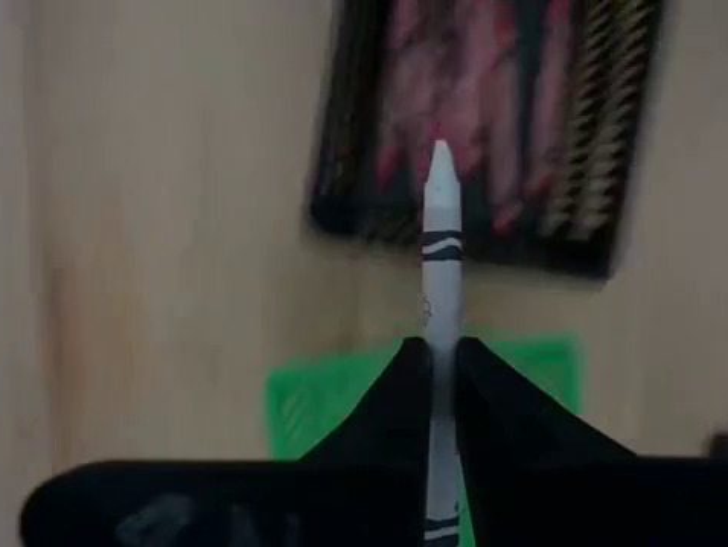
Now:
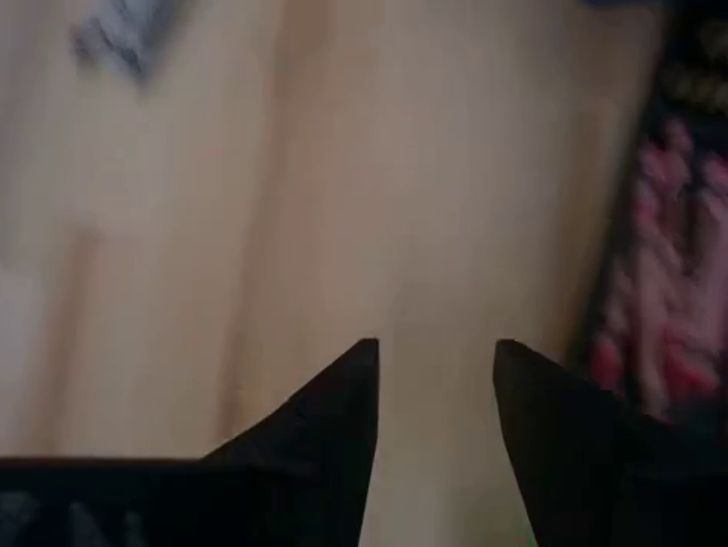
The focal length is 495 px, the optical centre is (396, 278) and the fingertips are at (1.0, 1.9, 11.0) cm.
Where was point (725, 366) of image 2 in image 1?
[487, 134]
